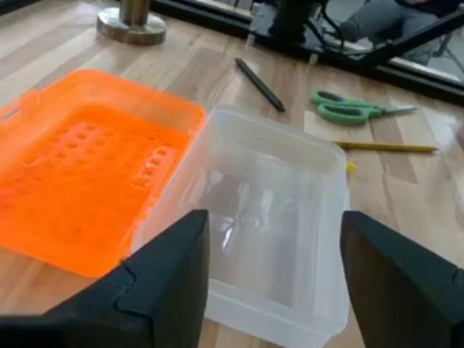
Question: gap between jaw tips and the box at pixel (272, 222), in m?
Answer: 0.253 m

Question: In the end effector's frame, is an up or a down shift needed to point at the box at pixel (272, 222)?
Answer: down

